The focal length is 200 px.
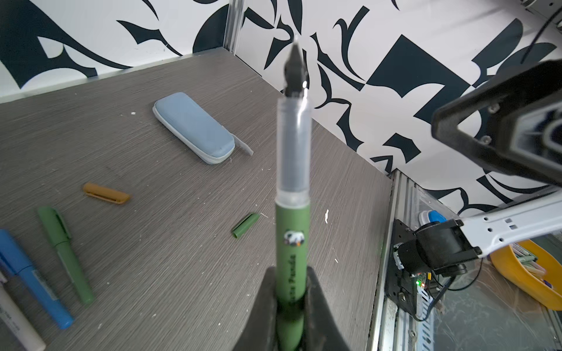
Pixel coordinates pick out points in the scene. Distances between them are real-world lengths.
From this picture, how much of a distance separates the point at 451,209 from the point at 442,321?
15.06 inches

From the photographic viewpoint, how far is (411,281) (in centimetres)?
43.0

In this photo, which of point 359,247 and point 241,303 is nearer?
point 241,303

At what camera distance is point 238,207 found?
0.378 metres

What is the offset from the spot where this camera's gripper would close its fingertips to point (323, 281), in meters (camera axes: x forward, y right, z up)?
(0.271, 0.066, -0.147)

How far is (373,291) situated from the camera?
1.292 feet

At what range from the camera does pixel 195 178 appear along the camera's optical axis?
0.375m

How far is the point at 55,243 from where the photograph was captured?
0.803ft

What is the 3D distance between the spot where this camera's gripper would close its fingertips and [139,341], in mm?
269

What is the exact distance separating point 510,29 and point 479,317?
1.982ft

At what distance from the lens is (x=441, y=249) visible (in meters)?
0.358

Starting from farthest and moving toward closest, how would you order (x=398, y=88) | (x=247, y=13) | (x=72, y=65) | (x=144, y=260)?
(x=247, y=13)
(x=398, y=88)
(x=72, y=65)
(x=144, y=260)

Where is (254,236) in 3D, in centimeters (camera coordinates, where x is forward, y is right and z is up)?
(35.9, -6.1, -11.8)

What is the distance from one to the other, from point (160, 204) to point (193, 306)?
0.516 ft

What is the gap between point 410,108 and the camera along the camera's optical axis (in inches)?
22.39

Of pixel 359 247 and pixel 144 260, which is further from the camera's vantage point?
pixel 359 247

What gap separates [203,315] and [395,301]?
0.362m

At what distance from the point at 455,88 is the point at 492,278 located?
514 millimetres

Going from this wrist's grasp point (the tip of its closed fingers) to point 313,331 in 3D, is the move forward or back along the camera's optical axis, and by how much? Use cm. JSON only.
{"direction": "back", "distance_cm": 4.1}

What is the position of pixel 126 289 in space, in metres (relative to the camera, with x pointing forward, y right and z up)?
(0.254, -0.210, -0.148)

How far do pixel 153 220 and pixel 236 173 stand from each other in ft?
0.542

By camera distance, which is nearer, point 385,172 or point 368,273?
point 368,273

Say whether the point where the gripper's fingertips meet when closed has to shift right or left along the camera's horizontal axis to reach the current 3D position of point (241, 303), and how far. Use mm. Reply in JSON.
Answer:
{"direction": "left", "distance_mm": 69}

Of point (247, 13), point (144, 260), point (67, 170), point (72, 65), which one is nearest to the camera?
point (144, 260)

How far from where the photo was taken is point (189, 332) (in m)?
0.256

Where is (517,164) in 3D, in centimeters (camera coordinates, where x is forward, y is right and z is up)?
(12.9, 15.2, 0.2)

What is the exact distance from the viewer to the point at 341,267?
393mm
